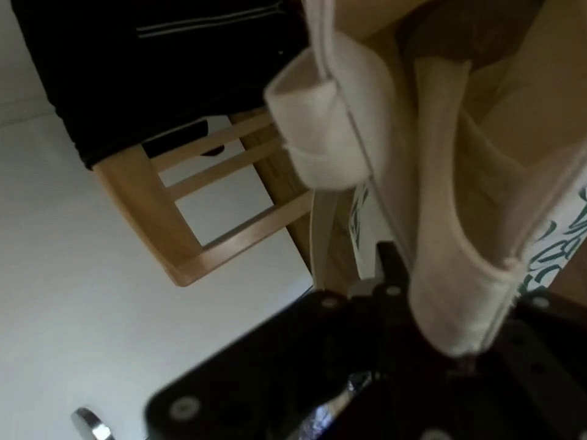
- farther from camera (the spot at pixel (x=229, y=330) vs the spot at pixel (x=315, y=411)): spot at pixel (x=229, y=330)
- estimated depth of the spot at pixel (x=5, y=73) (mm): 1064
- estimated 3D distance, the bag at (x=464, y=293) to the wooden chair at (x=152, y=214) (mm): 570
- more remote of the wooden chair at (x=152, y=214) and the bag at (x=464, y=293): wooden chair
